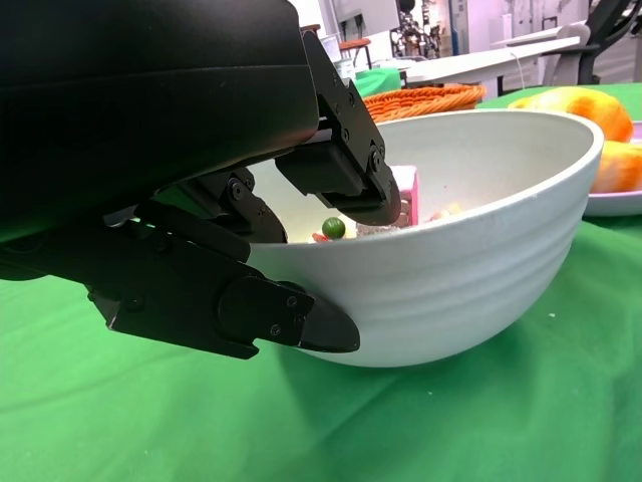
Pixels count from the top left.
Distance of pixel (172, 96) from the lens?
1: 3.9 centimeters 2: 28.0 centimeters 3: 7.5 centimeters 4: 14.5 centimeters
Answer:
3: 7.5 centimeters
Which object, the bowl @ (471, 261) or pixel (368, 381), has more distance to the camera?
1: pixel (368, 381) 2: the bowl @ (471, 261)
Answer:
1: pixel (368, 381)
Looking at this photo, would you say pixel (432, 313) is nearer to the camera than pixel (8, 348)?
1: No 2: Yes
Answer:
2: Yes
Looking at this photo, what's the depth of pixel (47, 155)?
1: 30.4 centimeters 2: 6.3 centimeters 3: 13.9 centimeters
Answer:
2: 6.3 centimeters
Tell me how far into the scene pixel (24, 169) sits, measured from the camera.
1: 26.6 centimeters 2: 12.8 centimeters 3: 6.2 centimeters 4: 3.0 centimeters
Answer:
3: 6.2 centimeters
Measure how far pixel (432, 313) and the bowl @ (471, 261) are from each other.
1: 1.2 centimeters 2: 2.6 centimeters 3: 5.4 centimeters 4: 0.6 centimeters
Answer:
2: 2.6 centimeters
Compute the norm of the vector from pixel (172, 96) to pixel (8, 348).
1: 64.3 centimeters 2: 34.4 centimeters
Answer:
2: 34.4 centimeters
